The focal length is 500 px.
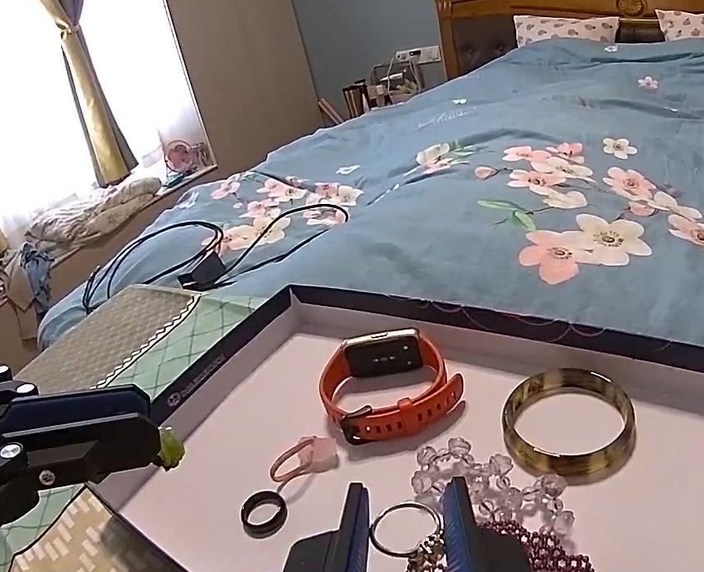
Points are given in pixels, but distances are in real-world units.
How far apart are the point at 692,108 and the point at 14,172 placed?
106.40 inches

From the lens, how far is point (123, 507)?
23.6cm

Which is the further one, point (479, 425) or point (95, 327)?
point (95, 327)

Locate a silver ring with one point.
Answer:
(400, 528)

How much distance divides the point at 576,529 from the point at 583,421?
0.193 ft

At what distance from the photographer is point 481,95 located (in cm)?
142.8

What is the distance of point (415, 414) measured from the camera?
0.739 feet

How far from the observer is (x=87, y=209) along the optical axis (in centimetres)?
205.4

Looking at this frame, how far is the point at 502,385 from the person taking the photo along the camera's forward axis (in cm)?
24.3

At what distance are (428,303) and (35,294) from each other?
2.07 m

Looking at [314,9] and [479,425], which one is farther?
[314,9]

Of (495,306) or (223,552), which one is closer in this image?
(223,552)

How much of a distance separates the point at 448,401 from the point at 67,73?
270.3cm

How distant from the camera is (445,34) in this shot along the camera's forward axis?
2.15m

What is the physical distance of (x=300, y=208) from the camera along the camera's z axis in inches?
36.85

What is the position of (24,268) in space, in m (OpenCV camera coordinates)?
(-1.376, -0.134, 1.784)

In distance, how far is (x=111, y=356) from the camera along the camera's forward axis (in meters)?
0.40

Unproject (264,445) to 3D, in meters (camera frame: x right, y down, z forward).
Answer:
(-0.047, 0.082, 0.253)
